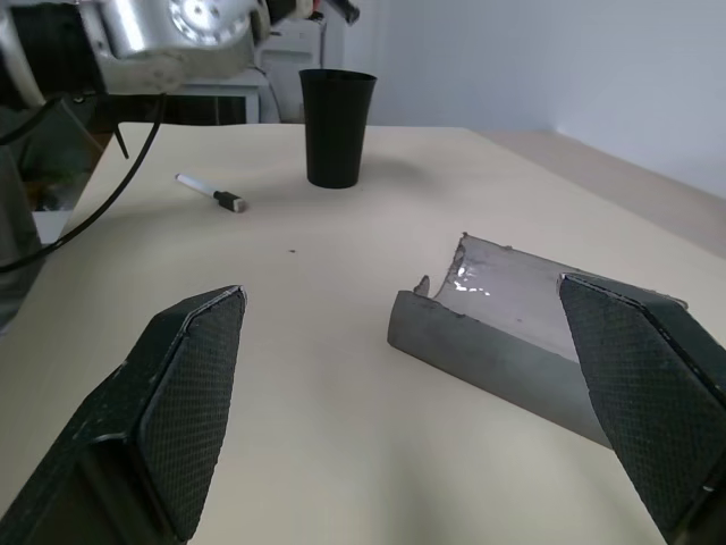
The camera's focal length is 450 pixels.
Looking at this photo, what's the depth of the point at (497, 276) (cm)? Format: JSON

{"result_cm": 32.0}

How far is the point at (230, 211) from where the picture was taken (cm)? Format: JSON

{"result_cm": 41.8}

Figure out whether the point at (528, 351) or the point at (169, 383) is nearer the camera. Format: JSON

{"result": "point at (169, 383)"}

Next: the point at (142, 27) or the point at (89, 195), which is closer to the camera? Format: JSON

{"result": "point at (142, 27)"}

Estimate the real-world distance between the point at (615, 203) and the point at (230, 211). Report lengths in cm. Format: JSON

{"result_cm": 44.9}

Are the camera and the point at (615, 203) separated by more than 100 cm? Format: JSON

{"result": false}

